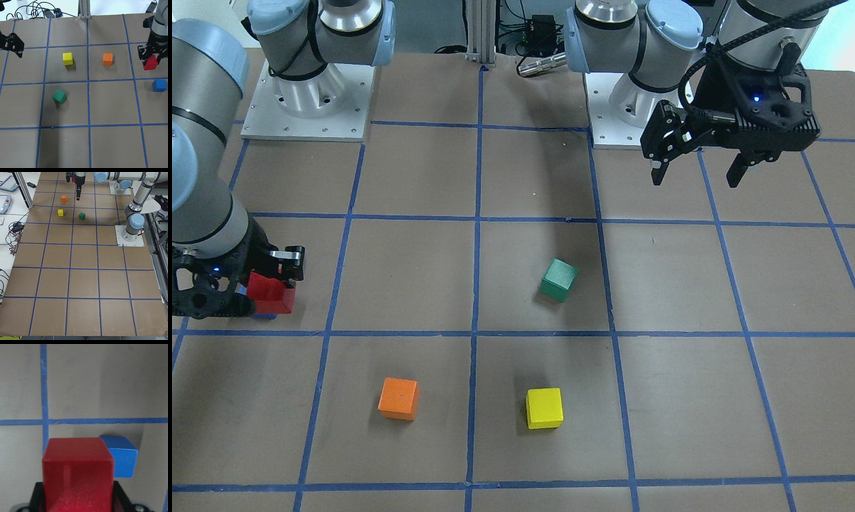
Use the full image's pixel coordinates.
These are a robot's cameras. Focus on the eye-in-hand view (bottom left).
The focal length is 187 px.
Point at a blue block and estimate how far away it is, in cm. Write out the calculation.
Position in the image: (120, 454)
Edges: (116, 436), (131, 477)
Apparent size = sqrt((131 - 116)**2 + (477 - 436)**2) = 44 px
True size ~ 7.0 cm
Depth = focal length * true size / apparent size = 187 * 7.0 / 44 = 29.8 cm
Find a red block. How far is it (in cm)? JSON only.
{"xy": [77, 478], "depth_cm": 12.9}
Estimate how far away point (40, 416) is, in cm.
30.6
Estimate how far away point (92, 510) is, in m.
0.133
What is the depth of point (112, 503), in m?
0.138
